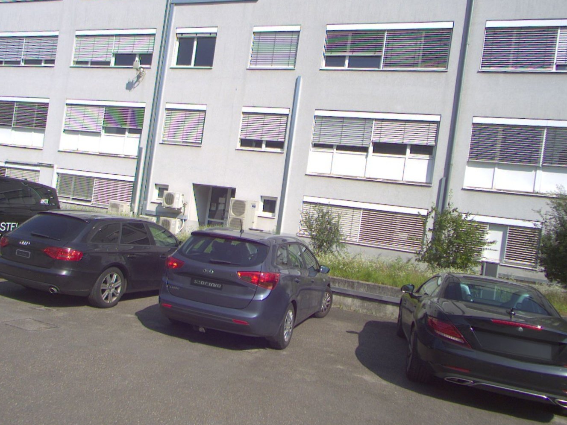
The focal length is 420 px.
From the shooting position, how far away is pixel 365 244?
585 inches

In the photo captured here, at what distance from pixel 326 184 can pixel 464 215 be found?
4800mm

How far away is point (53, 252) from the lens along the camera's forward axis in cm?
573

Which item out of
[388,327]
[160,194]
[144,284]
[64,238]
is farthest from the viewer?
[160,194]

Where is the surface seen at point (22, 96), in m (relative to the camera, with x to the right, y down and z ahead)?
(-12.41, -5.30, 19.40)

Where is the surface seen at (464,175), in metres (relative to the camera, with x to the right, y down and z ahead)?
(5.86, -1.13, 14.33)

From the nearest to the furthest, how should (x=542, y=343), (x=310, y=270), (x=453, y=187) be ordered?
(x=542, y=343) → (x=310, y=270) → (x=453, y=187)

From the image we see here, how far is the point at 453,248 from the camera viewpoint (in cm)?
1235

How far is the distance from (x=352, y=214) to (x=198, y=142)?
673cm

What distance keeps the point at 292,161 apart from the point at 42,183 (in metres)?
11.8

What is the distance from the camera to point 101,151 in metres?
18.2

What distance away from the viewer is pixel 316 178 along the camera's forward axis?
1554 cm

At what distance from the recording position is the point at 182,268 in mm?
5261

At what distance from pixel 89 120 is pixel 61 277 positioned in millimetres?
14743

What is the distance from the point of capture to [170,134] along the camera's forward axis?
681 inches

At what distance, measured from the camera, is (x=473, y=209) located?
558 inches

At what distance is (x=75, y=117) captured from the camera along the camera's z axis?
61.0ft

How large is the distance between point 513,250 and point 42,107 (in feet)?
76.7

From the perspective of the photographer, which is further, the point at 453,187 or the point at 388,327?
the point at 453,187

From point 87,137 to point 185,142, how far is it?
495 centimetres

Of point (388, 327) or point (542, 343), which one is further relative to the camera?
point (388, 327)

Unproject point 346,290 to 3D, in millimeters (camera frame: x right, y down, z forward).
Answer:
(1390, 1687, 9529)

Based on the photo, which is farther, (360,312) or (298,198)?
(298,198)
